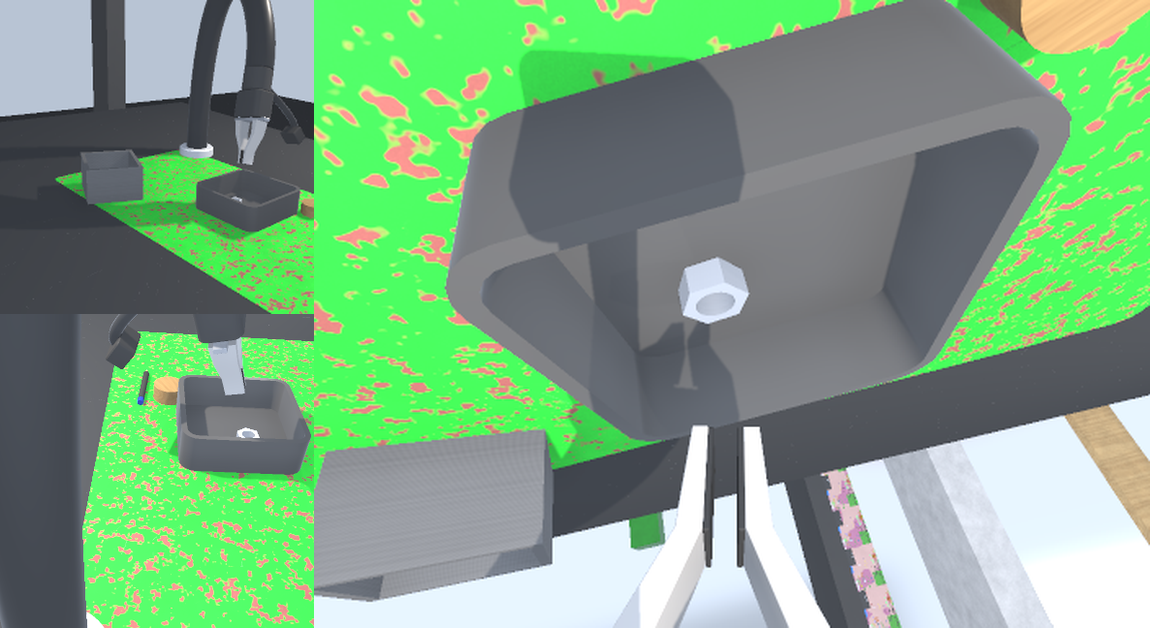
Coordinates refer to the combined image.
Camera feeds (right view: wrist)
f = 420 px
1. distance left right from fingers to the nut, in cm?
Left by 0.8 cm
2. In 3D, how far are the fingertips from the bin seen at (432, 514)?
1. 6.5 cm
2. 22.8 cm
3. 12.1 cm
2
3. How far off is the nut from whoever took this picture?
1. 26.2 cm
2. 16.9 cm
2
